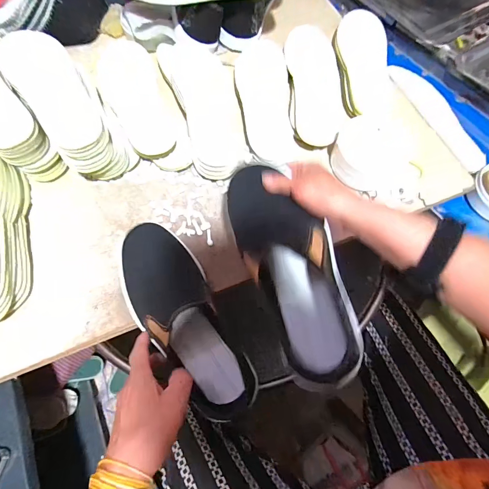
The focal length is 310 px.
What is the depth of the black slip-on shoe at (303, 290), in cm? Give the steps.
Opposite edges: (248, 165), (344, 385)
Real size across the line of sight ≈ 25.0 cm
Size in pixels = √((344 − 248)² + (385 − 165)²) = 240 px
Depth = focal length × real size ÷ size in pixels = 310 × 25.0 ÷ 240 = 32.3 cm
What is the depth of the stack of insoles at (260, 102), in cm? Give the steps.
Opposite edges: (257, 40), (271, 163)
Real size across the line of sight ≈ 20.9 cm
Size in pixels = √((271 − 257)² + (163 − 40)²) = 124 px
Depth = focal length × real size ÷ size in pixels = 310 × 20.9 ÷ 124 = 52.2 cm
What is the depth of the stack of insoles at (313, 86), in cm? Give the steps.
Opposite edges: (305, 24), (321, 148)
Real size across the line of sight ≈ 21.7 cm
Size in pixels = √((321 − 305)² + (148 − 24)²) = 125 px
Depth = focal length × real size ÷ size in pixels = 310 × 21.7 ÷ 125 = 53.8 cm
